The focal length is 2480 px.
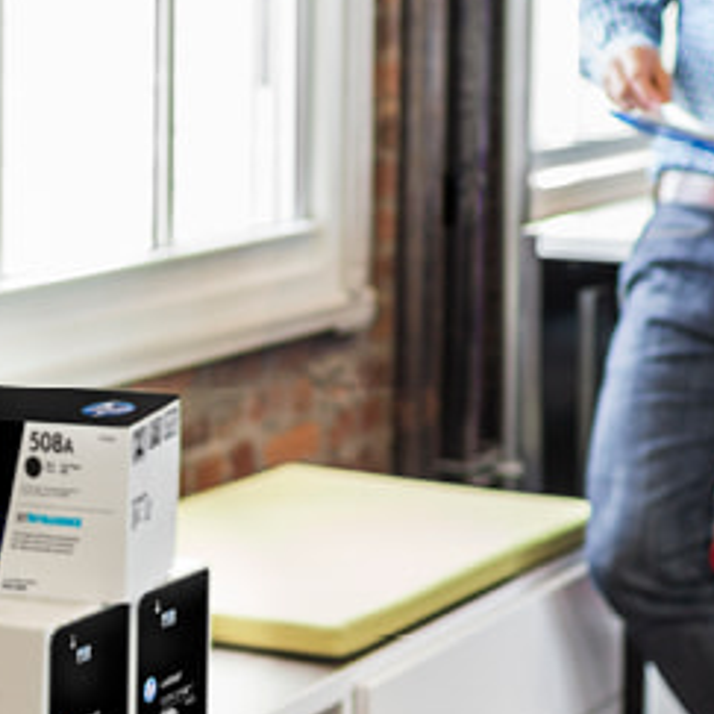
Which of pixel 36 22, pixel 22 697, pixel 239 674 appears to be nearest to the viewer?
pixel 22 697

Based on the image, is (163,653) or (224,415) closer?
(163,653)

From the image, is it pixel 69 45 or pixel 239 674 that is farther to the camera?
pixel 69 45

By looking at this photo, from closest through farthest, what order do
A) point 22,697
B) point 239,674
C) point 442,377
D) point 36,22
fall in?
point 22,697 → point 239,674 → point 36,22 → point 442,377

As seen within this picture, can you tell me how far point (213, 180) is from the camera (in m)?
3.63

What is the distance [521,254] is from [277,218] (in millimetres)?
453

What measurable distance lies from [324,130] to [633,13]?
0.66m

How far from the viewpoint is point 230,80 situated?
3659mm

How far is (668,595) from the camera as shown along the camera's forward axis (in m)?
3.14

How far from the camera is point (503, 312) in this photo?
4.03m

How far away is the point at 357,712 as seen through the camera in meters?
2.74

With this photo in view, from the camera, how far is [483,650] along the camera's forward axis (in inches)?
118

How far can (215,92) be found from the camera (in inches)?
143

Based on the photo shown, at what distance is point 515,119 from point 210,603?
60.1 inches

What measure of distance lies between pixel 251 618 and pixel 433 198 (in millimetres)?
1350

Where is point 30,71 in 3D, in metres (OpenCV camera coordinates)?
(-0.42, -0.37, 3.20)

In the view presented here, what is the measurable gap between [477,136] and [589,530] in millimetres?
957

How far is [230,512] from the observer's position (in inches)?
129

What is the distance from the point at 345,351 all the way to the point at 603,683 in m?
0.80

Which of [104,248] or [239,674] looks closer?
[239,674]

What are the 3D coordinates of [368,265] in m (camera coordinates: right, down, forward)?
(0.02, -0.14, 3.94)

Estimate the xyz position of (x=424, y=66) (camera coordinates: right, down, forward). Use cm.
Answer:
(11, -46, 392)

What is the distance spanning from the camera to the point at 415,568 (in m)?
3.01
